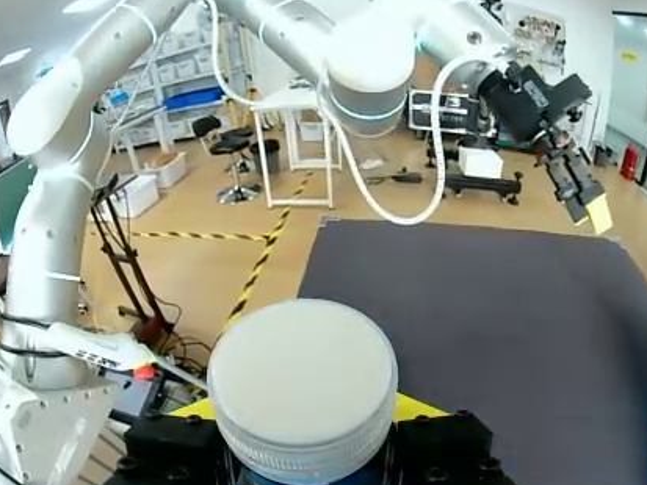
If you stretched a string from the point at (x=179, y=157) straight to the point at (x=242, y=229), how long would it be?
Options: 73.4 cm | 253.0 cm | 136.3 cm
136.3 cm

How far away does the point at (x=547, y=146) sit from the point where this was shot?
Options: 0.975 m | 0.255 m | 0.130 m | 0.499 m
0.255 m

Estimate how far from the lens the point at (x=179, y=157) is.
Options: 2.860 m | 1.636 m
2.860 m

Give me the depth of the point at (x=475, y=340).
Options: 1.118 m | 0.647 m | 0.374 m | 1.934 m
0.374 m

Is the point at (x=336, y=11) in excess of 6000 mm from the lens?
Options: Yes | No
No

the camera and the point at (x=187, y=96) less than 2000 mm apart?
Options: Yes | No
No

